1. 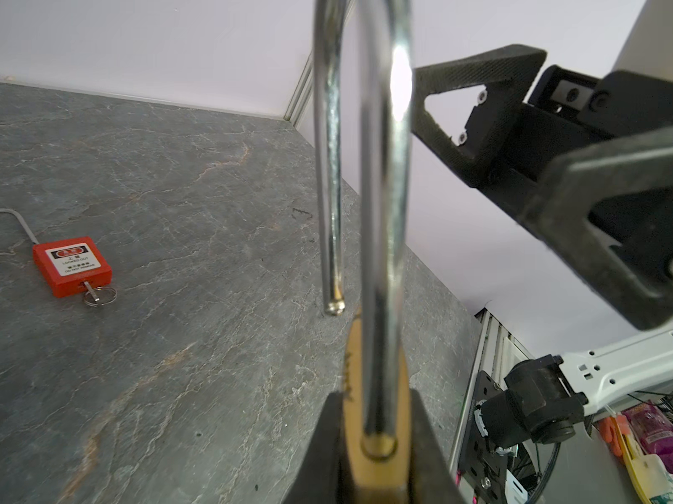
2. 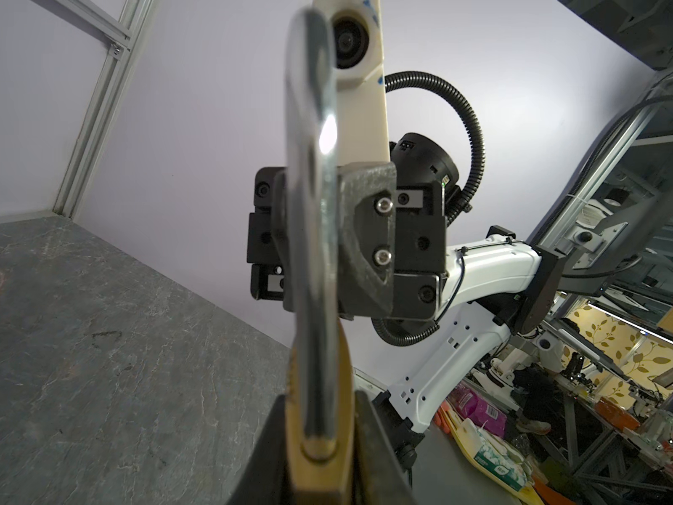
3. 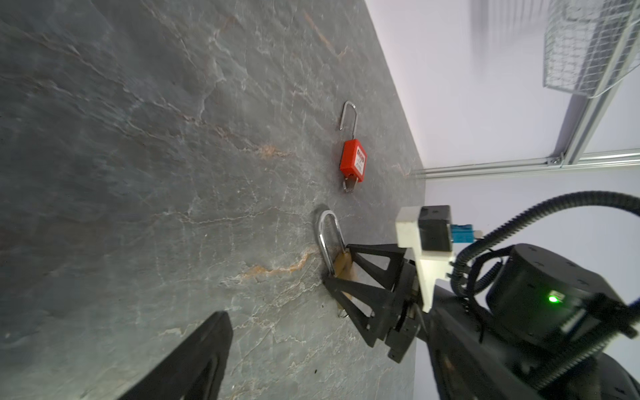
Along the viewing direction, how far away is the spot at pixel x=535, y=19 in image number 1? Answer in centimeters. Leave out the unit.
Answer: 49.6
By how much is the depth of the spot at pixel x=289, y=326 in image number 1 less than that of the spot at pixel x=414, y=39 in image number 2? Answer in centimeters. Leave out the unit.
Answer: 26.1
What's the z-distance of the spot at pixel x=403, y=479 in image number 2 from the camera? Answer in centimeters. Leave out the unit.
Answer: 6.3
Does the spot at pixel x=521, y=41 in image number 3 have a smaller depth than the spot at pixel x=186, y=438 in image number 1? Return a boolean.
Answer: False
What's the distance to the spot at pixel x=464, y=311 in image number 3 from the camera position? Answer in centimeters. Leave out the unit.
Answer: 22.3
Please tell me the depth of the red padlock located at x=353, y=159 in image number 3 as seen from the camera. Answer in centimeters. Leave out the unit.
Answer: 30.5
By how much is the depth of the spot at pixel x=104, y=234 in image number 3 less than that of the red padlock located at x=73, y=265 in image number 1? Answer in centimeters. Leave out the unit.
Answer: 16.5
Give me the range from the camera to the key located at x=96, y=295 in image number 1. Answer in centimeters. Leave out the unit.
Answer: 27.7
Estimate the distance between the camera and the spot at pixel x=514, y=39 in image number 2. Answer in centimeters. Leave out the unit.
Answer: 64.9
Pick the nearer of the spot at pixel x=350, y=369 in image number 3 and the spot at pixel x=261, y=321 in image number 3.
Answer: spot at pixel x=261, y=321 in image number 3
